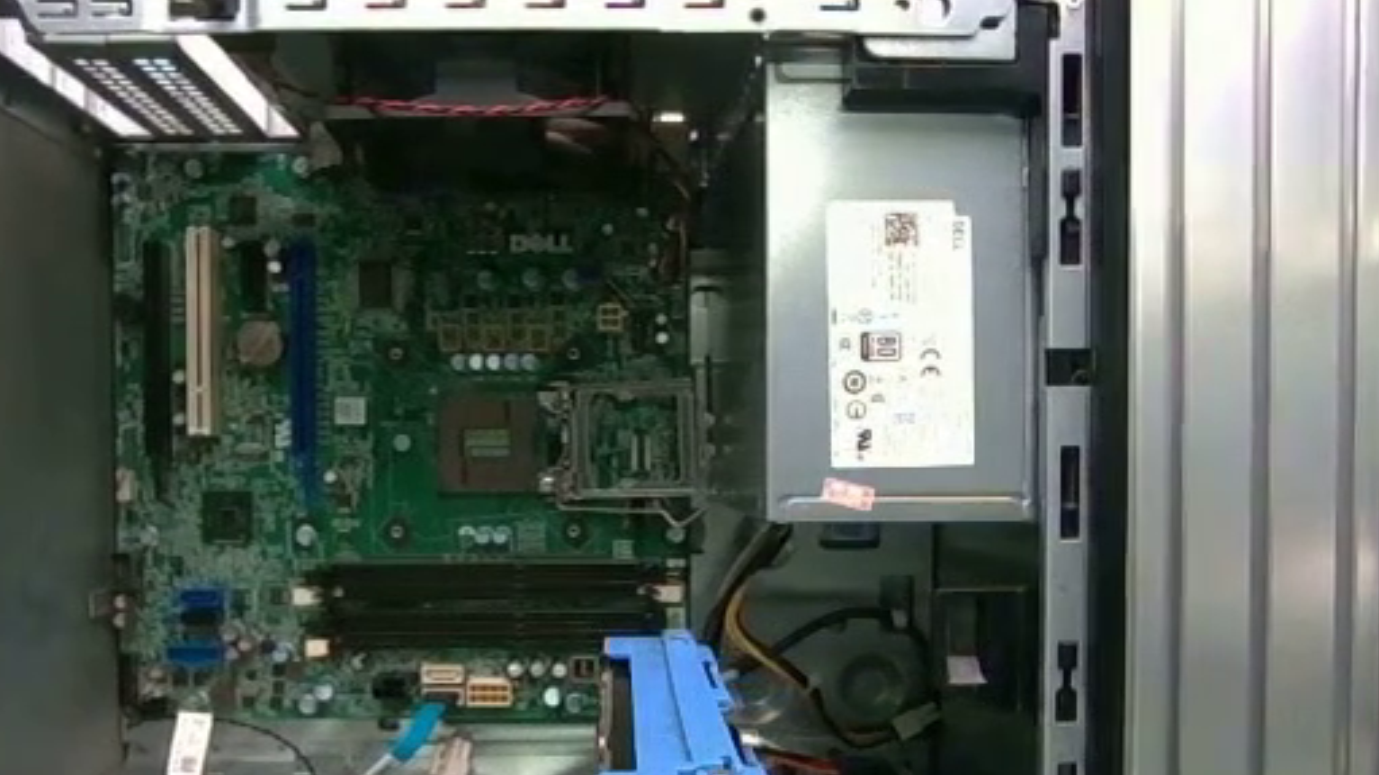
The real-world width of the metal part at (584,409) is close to 5.5 centimetres.
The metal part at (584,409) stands 3.5 centimetres high.
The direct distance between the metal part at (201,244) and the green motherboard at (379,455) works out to 11.1 centimetres.
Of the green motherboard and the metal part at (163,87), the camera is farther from the green motherboard.
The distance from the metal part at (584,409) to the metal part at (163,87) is 19.7 centimetres.
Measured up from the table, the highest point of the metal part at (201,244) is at 2.2 centimetres.
